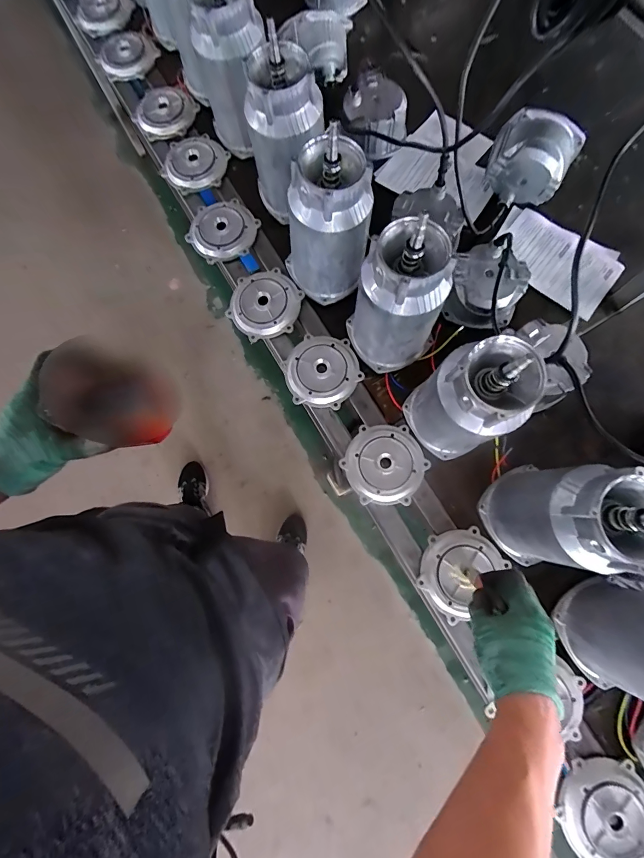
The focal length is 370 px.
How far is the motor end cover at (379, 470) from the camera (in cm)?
58.8
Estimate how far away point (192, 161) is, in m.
0.71
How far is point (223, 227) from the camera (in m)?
0.68
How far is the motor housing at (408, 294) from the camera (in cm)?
53.1
